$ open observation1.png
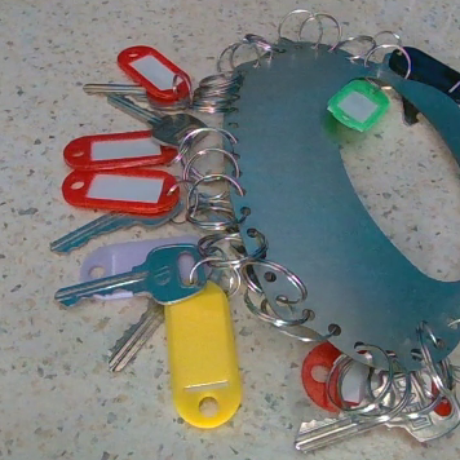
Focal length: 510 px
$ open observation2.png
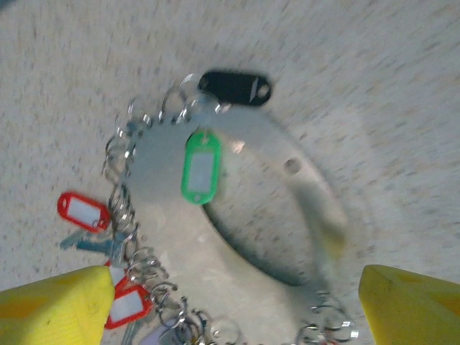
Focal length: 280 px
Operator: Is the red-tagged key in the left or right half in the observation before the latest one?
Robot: left
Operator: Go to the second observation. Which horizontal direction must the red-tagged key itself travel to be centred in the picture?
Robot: right
